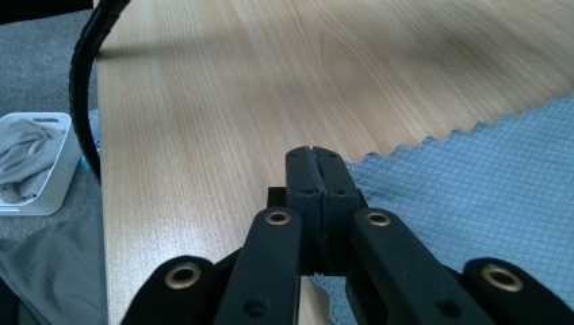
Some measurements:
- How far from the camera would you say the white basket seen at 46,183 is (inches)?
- Estimated at 27.3 inches.
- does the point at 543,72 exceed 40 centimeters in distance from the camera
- No.
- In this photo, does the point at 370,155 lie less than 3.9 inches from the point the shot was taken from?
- No.
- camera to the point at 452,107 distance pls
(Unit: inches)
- 6.4 inches, roughly.
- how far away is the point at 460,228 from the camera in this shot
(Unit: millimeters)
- About 114 millimeters.
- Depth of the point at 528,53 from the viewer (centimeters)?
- I'd say 18.6 centimeters.
